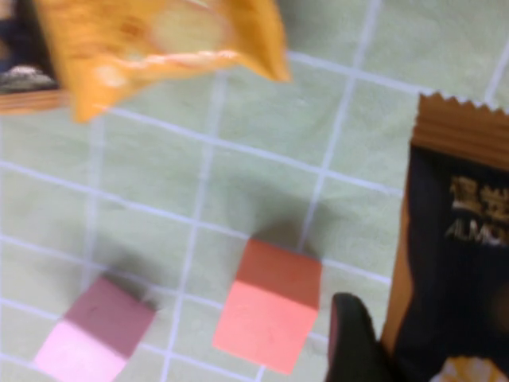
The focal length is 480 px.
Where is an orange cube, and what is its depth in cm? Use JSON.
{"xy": [270, 304], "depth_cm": 18.1}
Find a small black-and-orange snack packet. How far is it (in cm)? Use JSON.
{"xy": [457, 255], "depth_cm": 8.4}
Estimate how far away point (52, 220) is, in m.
0.226
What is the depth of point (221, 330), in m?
0.191
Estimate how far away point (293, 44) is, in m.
0.177
